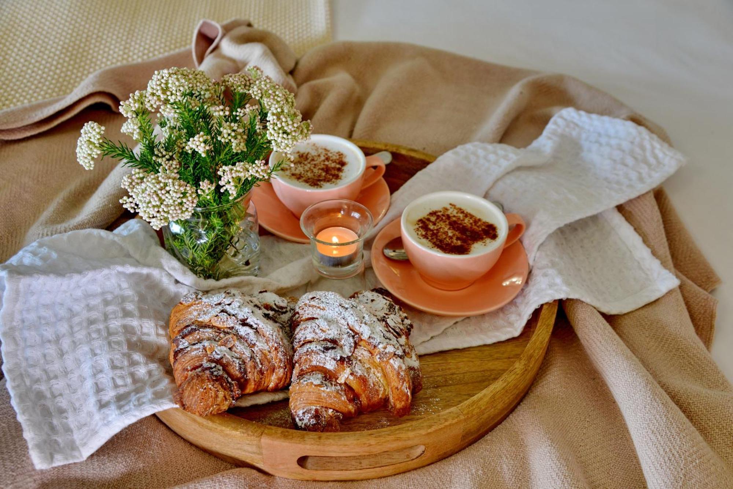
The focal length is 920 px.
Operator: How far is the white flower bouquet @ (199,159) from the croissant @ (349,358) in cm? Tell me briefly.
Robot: They're about 21.7 centimeters apart.
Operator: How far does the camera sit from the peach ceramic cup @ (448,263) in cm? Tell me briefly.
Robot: Looks like 87.4 centimeters.
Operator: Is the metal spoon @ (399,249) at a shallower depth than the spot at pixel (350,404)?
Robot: Nope
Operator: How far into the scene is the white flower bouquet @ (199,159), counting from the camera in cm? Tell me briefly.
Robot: Depth: 80.2 centimeters.
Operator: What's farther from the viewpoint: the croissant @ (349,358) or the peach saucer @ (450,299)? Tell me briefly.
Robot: The peach saucer is farther.
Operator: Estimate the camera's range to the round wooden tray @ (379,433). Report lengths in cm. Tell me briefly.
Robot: Its depth is about 75.9 centimeters.
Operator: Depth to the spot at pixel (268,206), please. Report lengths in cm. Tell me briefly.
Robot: I'd estimate 100.1 centimeters.
